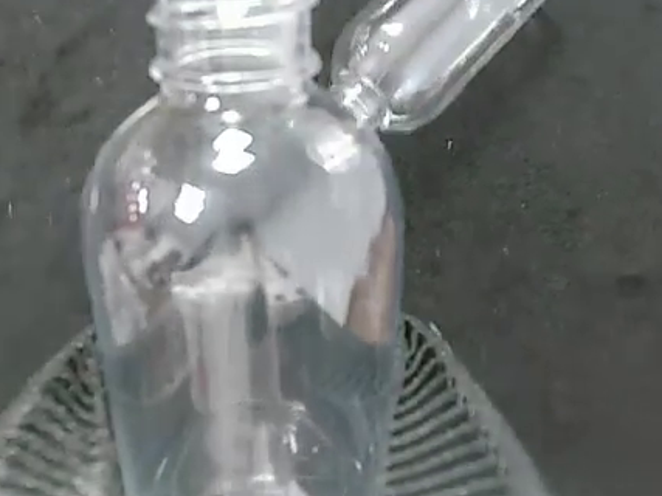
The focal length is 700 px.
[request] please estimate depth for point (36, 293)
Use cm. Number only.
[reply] 21.7
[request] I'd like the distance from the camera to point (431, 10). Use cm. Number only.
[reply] 22.9
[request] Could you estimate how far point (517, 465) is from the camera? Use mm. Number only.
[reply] 115
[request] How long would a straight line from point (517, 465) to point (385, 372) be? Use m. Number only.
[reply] 0.030
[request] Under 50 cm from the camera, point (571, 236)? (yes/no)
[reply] yes
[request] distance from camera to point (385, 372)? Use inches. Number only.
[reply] 5.4
